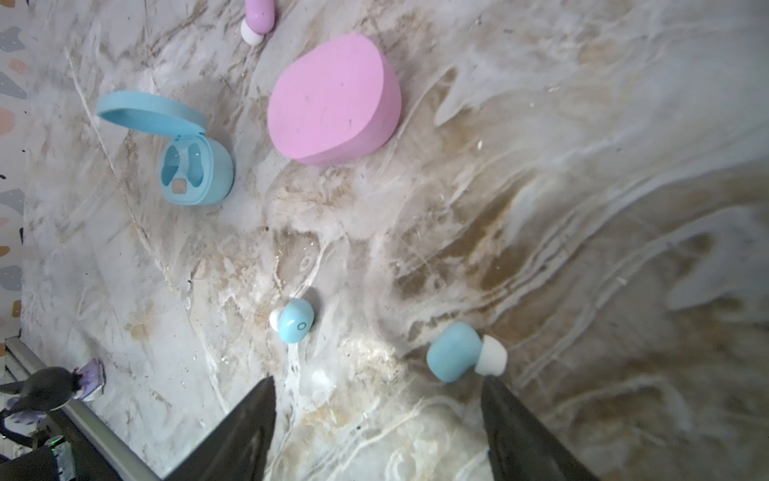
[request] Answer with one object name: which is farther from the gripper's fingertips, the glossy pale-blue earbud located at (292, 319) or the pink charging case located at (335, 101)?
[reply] The pink charging case
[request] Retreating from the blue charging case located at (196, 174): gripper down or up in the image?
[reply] Down
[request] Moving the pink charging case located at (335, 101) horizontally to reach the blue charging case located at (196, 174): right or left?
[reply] Left
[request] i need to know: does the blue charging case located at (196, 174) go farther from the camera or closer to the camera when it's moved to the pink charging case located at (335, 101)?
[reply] Closer
